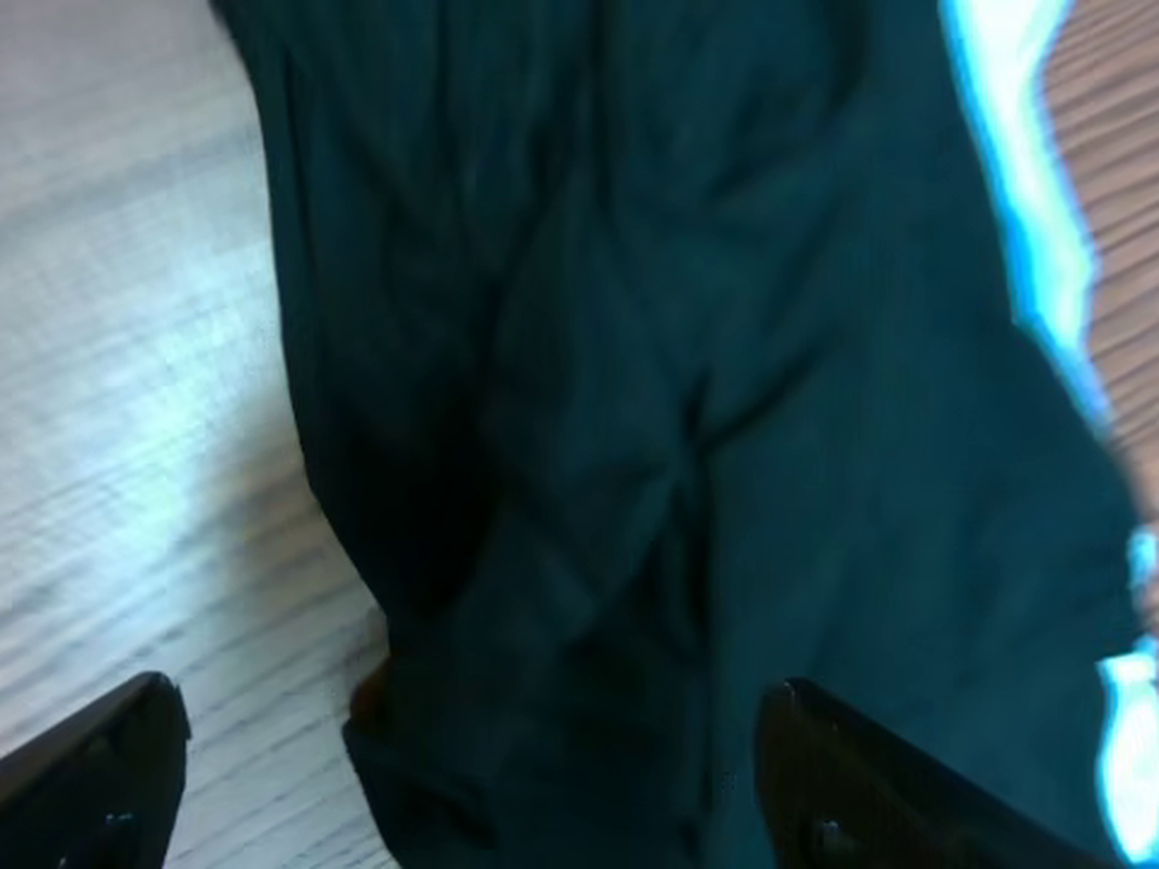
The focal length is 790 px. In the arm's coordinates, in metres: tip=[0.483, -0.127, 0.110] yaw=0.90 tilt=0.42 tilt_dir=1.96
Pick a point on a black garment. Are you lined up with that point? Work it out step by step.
Black garment: at (708, 462)
Spot straight below the gripper: (379, 536)
Offset right in the picture ~ 0.083 m
Offset up in the picture ~ 0.020 m
Picture right, in the arm's axes = (cos(yaw), sin(yaw)) = (cos(0.90), sin(0.90)) = (0.622, 0.783)
Picture up, in the arm's axes = (-sin(yaw), cos(yaw)) = (-0.783, 0.622)
Move = offset right * picture right + offset up * picture up = 0.083 * (0.622, 0.783) + 0.020 * (-0.783, 0.622) = (0.036, 0.077) m
Goal = tip + move = (0.483, -0.127) + (0.036, 0.077) = (0.519, -0.050) m
Length of the move = sqrt(0.036**2 + 0.077**2) = 0.085 m
Lined up (within 0.02 m)? 0.085 >= 0.02, so no
